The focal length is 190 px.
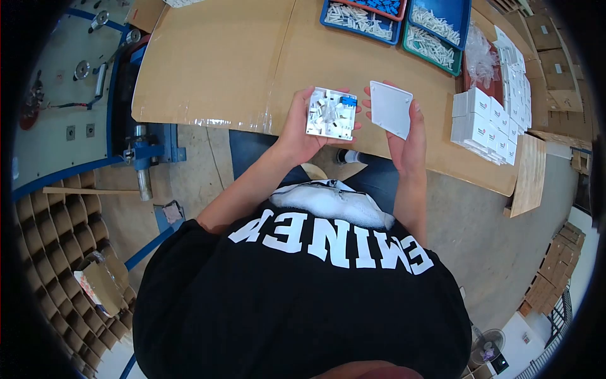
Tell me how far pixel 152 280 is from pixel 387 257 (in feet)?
6.640

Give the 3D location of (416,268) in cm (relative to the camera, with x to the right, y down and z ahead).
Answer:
(17.5, 13.7, 25.4)

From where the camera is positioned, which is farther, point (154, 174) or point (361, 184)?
point (154, 174)

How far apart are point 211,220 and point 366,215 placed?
283 mm

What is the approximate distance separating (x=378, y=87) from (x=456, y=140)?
1.380 feet

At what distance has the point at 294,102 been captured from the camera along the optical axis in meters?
0.290

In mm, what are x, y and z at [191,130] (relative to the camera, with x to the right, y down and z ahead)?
(-848, -384, 1194)

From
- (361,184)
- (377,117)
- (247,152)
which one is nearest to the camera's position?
(377,117)

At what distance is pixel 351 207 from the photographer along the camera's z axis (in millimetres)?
335

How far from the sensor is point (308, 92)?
28.8cm

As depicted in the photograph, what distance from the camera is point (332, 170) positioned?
127.3cm

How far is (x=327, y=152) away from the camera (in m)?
1.225

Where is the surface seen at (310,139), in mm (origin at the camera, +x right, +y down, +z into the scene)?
(5, -81, 350)

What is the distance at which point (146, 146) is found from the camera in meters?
0.992

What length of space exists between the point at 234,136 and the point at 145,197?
106.6 cm

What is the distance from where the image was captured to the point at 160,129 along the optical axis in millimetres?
1083

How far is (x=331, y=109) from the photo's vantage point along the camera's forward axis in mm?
327

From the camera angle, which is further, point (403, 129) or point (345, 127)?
point (345, 127)

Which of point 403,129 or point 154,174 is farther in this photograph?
point 154,174

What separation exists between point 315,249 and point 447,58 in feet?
2.343

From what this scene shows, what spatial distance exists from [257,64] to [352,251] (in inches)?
20.84

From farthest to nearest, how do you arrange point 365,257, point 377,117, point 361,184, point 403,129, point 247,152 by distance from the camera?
point 361,184 > point 247,152 > point 377,117 > point 403,129 > point 365,257

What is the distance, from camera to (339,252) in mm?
243
